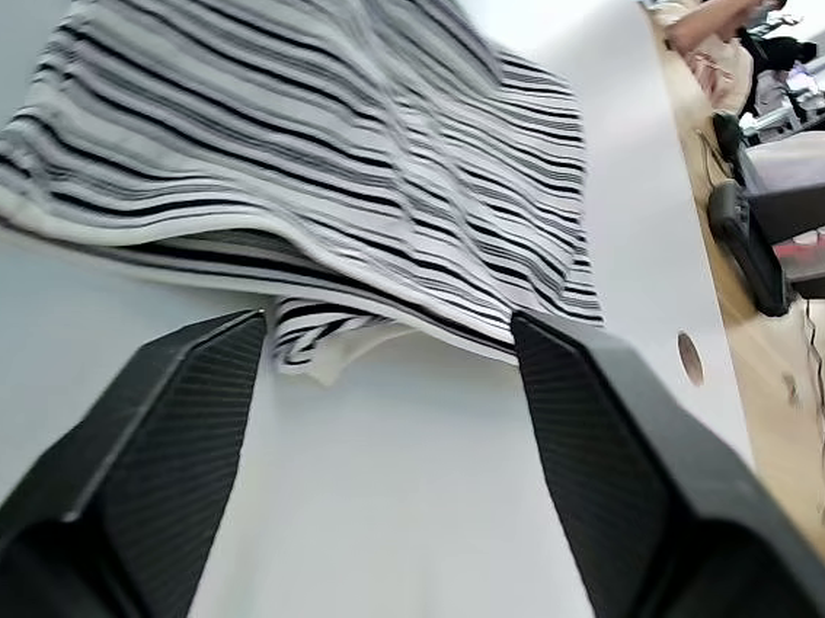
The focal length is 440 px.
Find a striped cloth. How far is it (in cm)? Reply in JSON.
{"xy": [266, 109], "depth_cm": 15.7}
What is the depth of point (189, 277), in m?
0.127
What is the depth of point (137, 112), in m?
0.133
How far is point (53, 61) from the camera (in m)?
0.126
